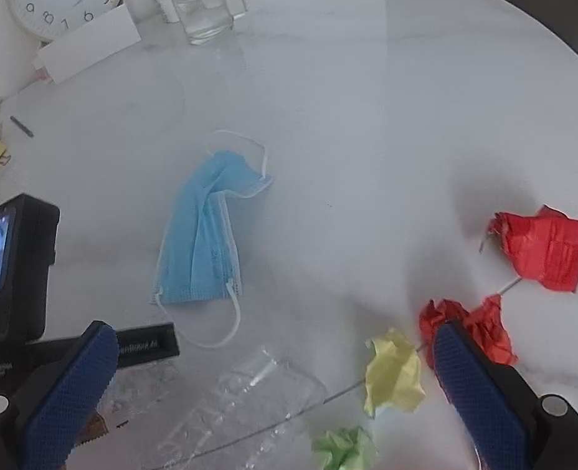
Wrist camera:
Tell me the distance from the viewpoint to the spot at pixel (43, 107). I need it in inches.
22.4 in.
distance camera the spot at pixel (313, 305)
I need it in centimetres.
It's 29.4 cm away.
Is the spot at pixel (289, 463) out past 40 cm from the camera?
No
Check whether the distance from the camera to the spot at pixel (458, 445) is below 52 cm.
Yes
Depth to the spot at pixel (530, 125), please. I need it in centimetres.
It's 35.1 cm away.
